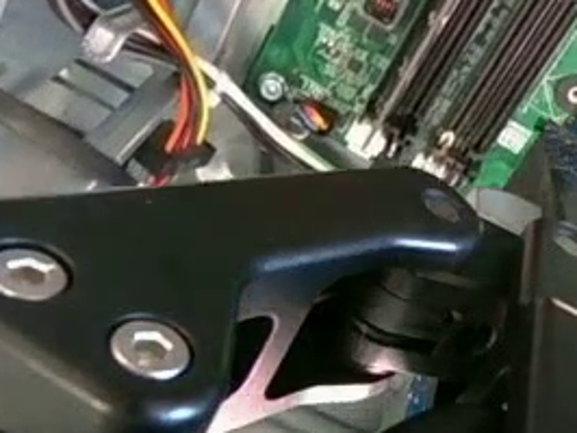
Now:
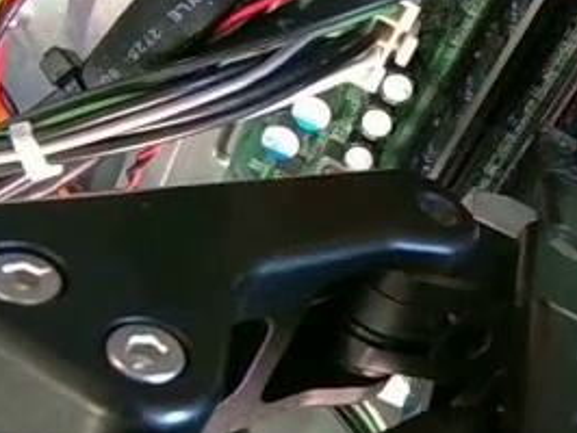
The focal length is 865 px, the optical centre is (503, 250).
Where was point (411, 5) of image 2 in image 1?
out of view
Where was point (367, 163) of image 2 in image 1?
out of view
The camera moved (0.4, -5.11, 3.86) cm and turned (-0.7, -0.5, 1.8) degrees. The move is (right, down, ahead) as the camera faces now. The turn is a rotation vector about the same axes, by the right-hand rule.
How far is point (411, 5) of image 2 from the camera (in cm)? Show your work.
Match in image 1: out of view, so can't triangulate
Depth ≈ 14.5 cm
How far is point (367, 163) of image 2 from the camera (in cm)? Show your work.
Match in image 1: out of view, so can't triangulate
Depth ≈ 17.5 cm
